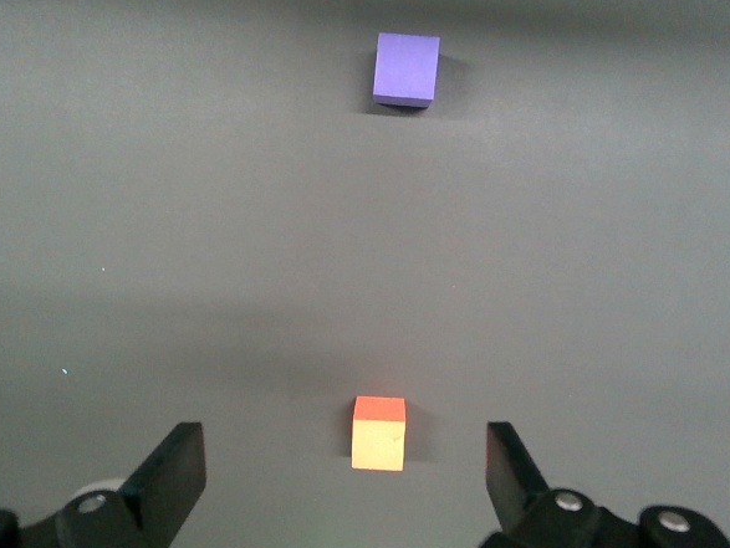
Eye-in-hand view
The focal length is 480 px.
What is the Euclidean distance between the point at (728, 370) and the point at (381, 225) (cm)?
approx. 45.6 centimetres

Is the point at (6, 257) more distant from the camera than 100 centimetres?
no

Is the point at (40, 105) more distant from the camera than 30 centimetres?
yes

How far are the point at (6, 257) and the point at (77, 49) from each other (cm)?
approx. 27.2 centimetres

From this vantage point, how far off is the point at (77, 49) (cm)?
approx. 54.4 centimetres

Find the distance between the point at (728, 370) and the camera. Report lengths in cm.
approx. 57.7 centimetres

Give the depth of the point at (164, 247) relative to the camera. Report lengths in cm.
approx. 58.5 centimetres

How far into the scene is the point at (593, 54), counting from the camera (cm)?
approx. 51.6 centimetres

